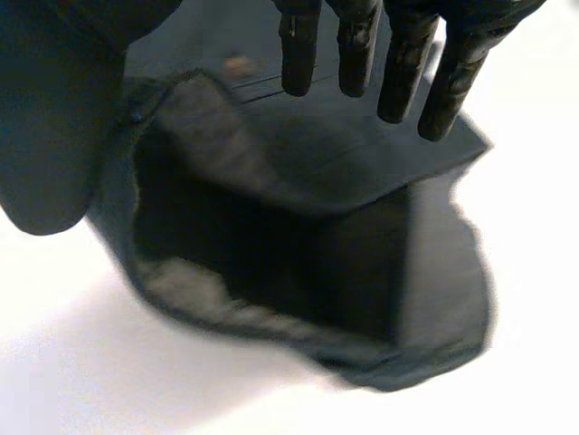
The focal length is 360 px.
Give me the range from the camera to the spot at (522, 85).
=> roughly 44.9 cm
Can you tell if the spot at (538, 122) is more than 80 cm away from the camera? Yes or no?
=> no
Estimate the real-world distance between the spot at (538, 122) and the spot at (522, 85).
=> roughly 5.4 cm
